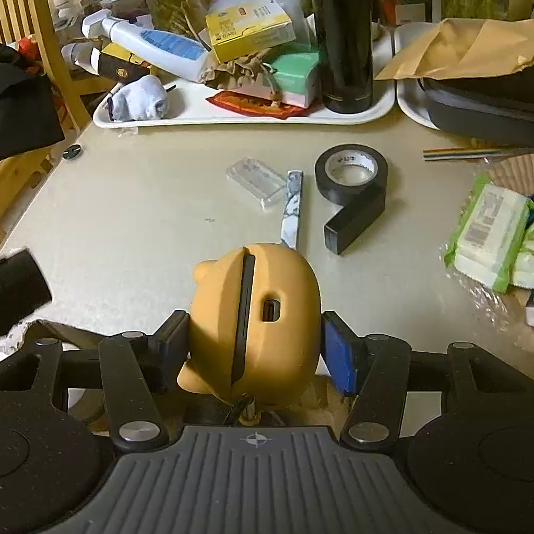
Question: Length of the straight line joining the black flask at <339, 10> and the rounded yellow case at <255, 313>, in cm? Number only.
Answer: 34

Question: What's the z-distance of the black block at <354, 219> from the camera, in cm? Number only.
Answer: 32

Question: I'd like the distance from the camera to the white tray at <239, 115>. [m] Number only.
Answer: 0.48

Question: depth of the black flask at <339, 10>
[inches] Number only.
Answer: 14

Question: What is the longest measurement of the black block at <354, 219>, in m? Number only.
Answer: 0.07

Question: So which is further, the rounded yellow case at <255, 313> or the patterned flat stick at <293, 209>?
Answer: patterned flat stick

